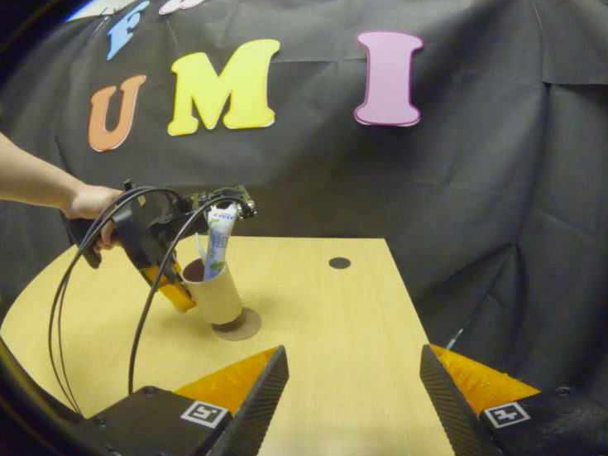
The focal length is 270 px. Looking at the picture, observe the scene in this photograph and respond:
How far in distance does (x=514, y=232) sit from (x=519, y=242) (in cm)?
4.5

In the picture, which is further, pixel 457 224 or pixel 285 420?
pixel 457 224

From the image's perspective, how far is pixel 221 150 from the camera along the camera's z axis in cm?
70.2

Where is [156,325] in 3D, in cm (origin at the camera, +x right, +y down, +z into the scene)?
(-30.0, 20.6, 42.9)

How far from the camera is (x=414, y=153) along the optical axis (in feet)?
1.982

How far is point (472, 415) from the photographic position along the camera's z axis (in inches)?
2.25

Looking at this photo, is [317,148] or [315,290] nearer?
[315,290]

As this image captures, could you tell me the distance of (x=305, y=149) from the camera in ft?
2.158

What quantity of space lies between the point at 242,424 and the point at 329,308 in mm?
433

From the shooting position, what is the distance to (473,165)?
1.892 ft

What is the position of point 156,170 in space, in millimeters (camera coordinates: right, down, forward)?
(-492, -211, 755)

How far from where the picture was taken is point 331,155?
65.2 cm

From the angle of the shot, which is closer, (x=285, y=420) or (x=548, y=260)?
(x=285, y=420)

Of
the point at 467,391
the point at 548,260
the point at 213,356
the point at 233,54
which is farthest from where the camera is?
the point at 233,54

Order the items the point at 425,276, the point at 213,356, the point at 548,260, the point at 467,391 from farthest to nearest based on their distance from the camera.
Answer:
1. the point at 425,276
2. the point at 548,260
3. the point at 213,356
4. the point at 467,391

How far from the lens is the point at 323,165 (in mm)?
669

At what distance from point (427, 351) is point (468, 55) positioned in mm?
761

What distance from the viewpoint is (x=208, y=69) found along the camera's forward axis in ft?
1.982

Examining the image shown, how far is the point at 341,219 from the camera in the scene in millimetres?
736

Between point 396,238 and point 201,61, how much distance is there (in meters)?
0.850

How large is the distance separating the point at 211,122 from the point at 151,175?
11.39 inches

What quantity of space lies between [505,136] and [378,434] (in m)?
0.787

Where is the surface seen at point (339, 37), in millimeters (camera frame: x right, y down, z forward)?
(55, -554, 511)
